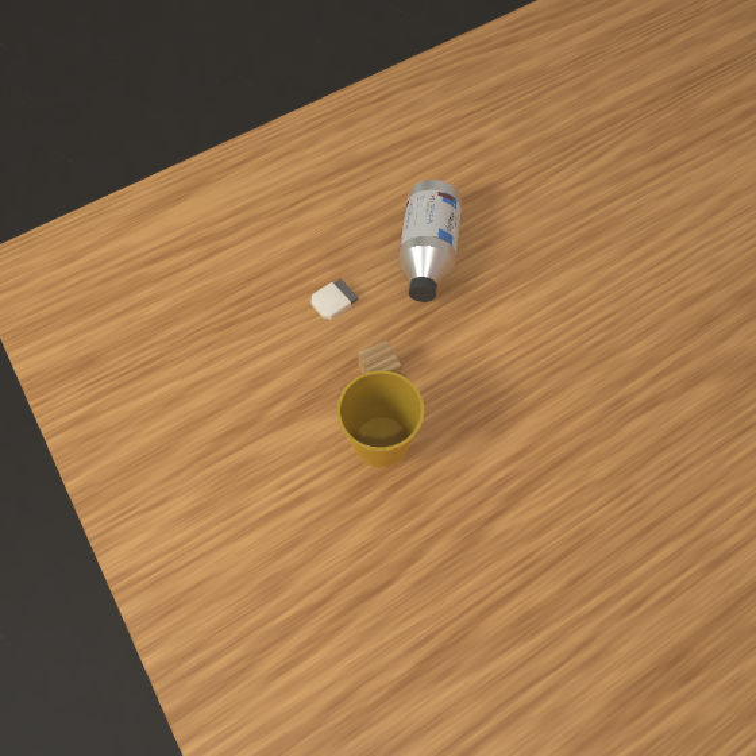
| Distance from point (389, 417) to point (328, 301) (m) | 0.155 metres |
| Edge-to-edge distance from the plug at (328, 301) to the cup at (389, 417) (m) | 0.124 metres |
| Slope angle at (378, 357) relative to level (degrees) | 0° |
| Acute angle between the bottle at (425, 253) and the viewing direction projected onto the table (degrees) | 10° |
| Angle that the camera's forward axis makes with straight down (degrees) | 26° |
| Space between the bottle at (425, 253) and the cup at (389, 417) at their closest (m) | 0.128 metres |
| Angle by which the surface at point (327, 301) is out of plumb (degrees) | 89° |
